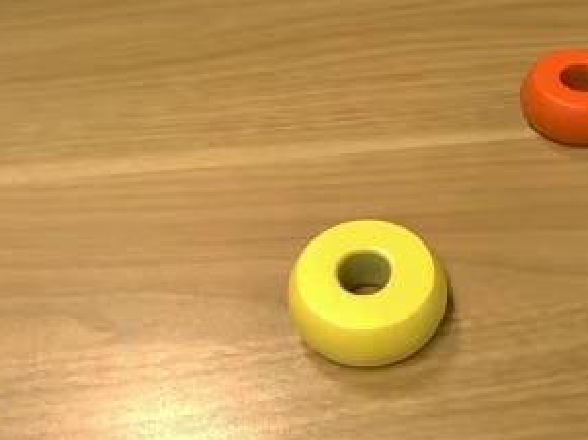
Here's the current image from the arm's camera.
depth to the spot at (353,383):
240 millimeters
the spot at (207,152) camera depth:
316 millimeters
nearer to lens (the spot at (355,3) / the spot at (15,314)):
The spot at (15,314)
